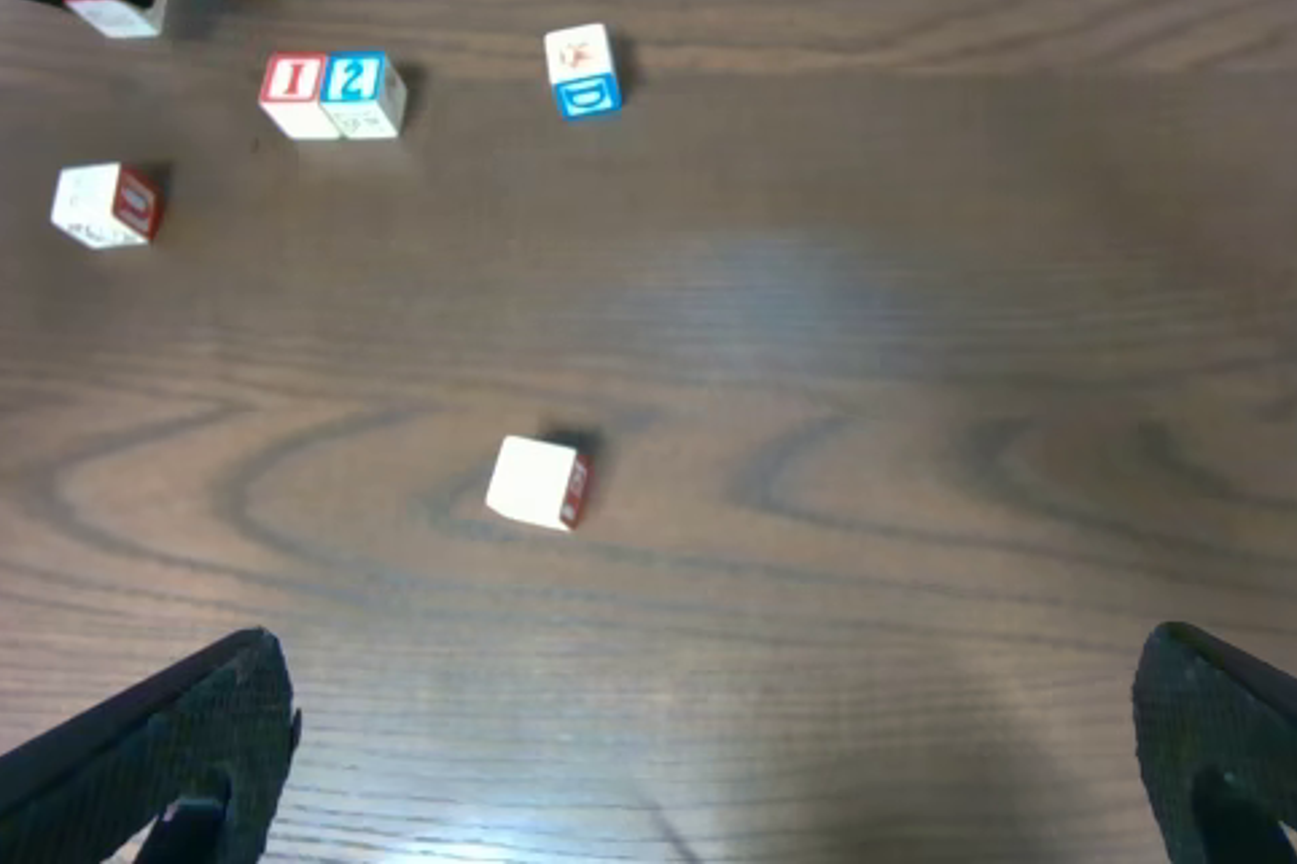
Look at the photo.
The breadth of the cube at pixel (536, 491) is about 3.7 cm.
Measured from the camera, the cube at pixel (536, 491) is 35.2 cm away.
